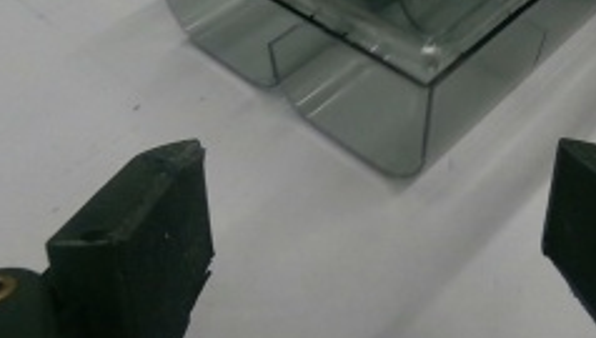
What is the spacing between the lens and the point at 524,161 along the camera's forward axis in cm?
16.7

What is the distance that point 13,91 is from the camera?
21.1cm

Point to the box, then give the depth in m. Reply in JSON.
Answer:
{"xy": [381, 26], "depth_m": 0.135}

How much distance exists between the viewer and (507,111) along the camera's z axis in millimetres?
180

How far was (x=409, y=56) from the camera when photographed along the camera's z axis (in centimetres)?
12.9

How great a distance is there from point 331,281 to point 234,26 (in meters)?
0.090

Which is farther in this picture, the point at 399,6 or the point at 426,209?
the point at 399,6

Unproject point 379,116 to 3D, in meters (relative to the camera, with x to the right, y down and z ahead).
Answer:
(0.023, -0.014, 0.150)

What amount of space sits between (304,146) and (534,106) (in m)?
0.080

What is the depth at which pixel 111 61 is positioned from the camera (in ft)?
0.711

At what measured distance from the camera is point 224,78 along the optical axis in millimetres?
204

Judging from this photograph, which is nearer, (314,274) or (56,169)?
(314,274)

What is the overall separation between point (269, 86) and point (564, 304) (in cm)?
12.1

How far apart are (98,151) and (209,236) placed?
0.301ft

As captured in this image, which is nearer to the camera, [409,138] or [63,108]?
[409,138]

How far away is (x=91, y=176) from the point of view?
0.181 meters

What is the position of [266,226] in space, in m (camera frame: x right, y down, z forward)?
(-0.009, 0.017, 0.162)

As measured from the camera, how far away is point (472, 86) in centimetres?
14.9
